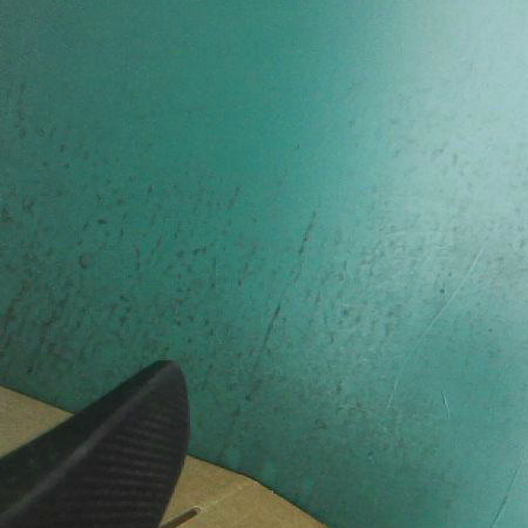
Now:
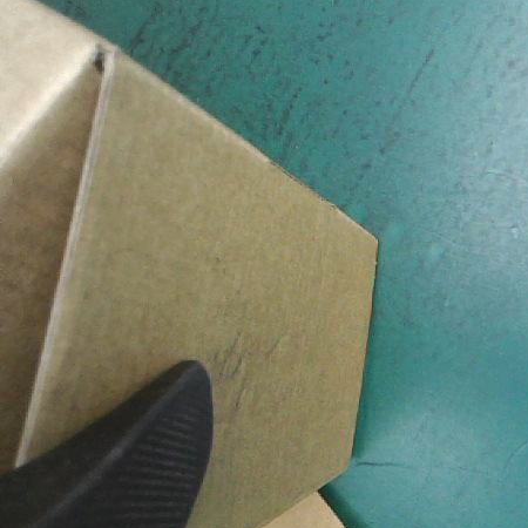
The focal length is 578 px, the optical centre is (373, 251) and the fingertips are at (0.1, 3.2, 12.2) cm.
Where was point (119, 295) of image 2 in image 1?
out of view
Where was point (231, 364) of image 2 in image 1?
out of view
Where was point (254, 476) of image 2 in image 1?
out of view
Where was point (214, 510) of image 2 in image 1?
out of view
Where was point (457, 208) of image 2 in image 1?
[320, 442]
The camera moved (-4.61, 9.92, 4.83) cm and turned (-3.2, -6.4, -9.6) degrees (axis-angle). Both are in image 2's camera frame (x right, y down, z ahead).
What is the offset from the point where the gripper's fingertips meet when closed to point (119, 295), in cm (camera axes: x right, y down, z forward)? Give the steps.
Match in image 1: out of view, so can't triangulate
Depth by eye ≈ 10.3 cm
Right of the camera = (x − centre x) × depth / focal length = (119 − 373) × 10.3 / 578 = -4.5 cm
Down from the camera = (y − centre y) × depth / focal length = (295 − 251) × 10.3 / 578 = 0.8 cm
From the fingertips = (right, down, depth) − fingertips = (-4.5, 0.8, 10.3) − (0.1, 3.2, 12.2) = (-4.6, -2.4, -1.9) cm
Would closing now pinch that exact spot? no
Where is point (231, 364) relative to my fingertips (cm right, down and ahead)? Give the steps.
Match in image 1: out of view, so can't triangulate
Depth by eye ≈ 14.2 cm
Right of the camera = (x − centre x) × depth / focal length = (231 − 373) × 14.2 / 578 = -3.5 cm
Down from the camera = (y − centre y) × depth / focal length = (364 − 251) × 14.2 / 578 = 2.8 cm
From the fingertips = (right, down, depth) − fingertips = (-3.5, 2.8, 14.2) − (0.1, 3.2, 12.2) = (-3.6, -0.4, 2.0) cm
Would closing now pinch that exact spot? no
